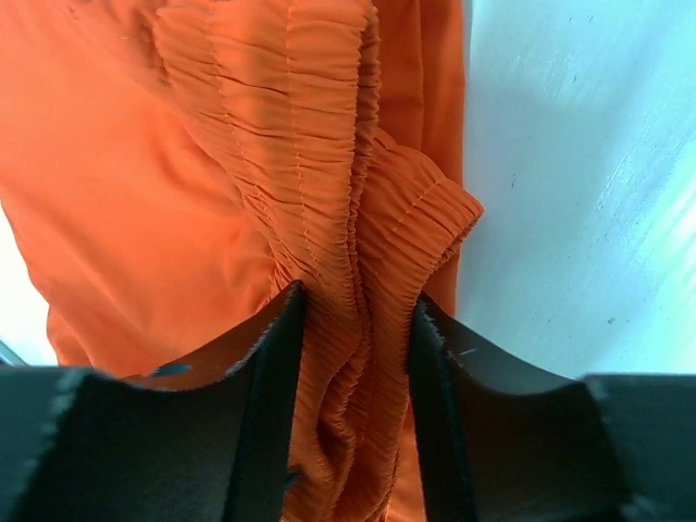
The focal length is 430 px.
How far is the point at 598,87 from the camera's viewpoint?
4.64 inches

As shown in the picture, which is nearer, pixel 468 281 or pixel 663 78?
pixel 663 78

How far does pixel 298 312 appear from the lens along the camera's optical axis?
0.423 feet

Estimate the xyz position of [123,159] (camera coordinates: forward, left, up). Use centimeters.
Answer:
(19.1, 10.8, 4.6)

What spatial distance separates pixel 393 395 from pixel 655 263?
0.092m

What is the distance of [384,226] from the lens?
12.5 centimetres

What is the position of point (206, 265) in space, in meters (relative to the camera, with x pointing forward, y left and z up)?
(0.191, 0.069, -0.003)

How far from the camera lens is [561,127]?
125 mm

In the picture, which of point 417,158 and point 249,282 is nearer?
point 417,158

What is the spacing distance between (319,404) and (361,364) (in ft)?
0.066

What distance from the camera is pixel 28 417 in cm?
3.4

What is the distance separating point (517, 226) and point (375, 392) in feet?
0.249

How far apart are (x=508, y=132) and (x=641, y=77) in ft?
0.119

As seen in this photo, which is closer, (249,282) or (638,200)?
(638,200)

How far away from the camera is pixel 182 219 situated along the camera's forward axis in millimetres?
187

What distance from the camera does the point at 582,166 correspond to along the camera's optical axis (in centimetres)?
12.6

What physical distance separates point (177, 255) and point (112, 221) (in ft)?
0.140

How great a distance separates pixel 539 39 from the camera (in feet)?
0.397

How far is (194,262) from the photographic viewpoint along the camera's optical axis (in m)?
0.194

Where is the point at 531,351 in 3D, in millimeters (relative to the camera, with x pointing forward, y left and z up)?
(152, -63, -33)
